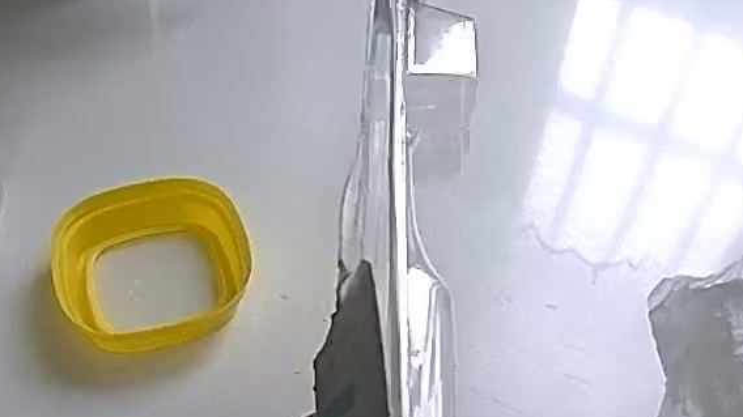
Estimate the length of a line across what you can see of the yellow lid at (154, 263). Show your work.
True span ≈ 7.4 cm
Edge pixels: (54, 286), (248, 243)
Apparent span = √((248 − 54)² + (286 − 243)²) = 199 px
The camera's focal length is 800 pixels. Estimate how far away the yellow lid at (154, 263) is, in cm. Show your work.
Distance = focal length × true span / apparent span = 800 × 7.4 / 199 = 29.7 cm
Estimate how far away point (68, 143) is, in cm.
34.5
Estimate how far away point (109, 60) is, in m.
0.389
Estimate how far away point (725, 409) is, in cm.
19.7
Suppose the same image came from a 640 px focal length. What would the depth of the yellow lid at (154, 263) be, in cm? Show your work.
Distance = focal length × true span / apparent span = 640 × 7.4 / 199 = 23.8 cm
